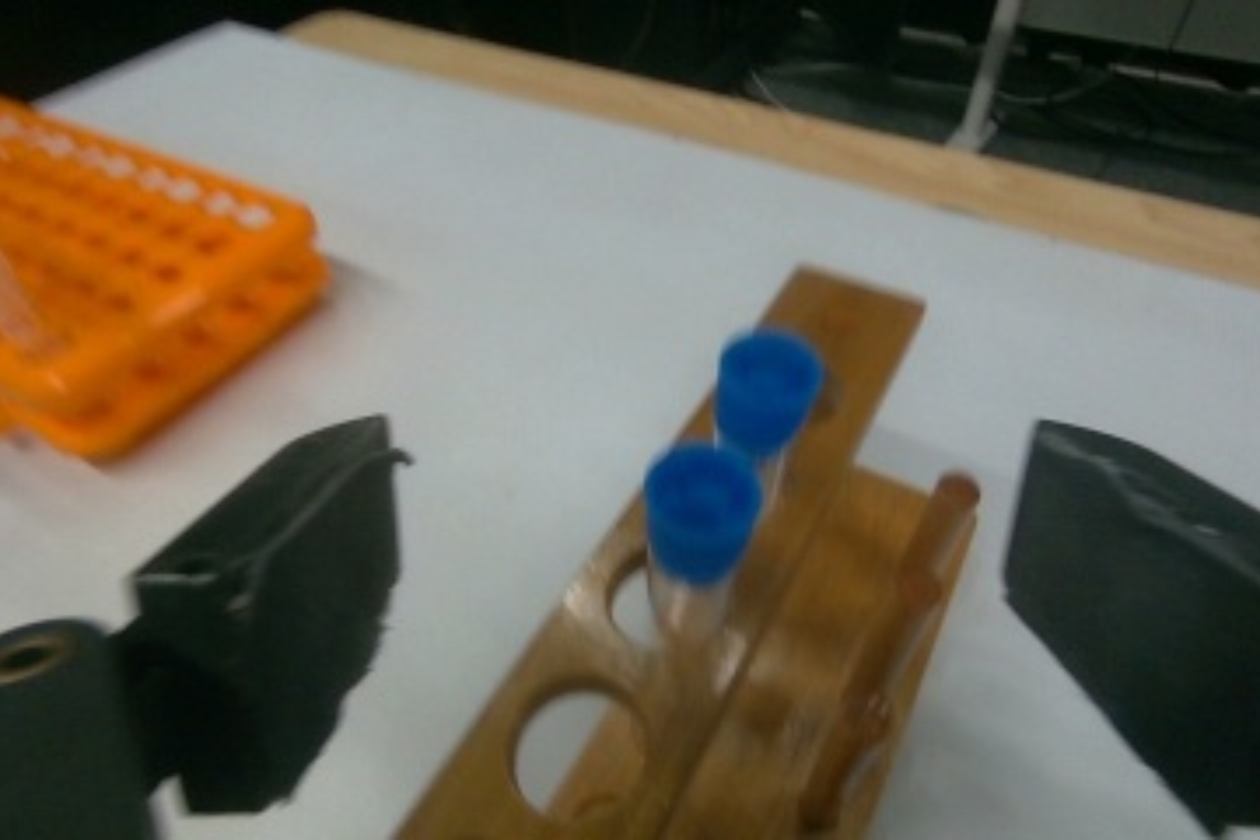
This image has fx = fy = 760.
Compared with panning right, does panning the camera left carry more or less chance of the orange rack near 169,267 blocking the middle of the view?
more
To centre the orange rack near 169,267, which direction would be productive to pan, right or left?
left
